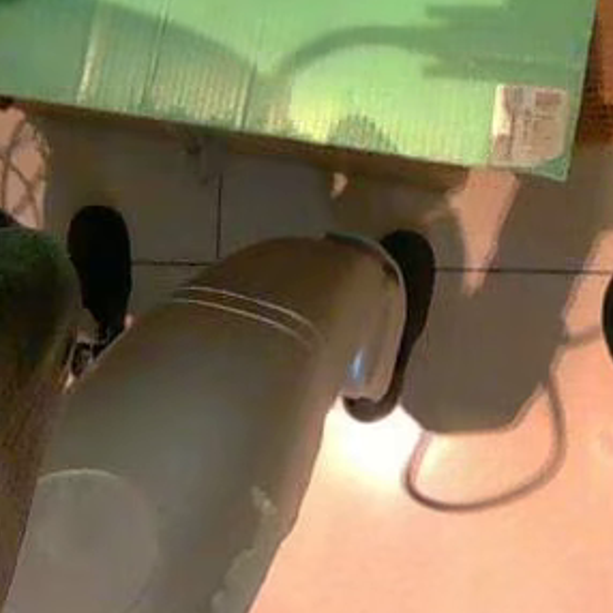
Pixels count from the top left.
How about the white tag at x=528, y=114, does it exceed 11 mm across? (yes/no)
Yes
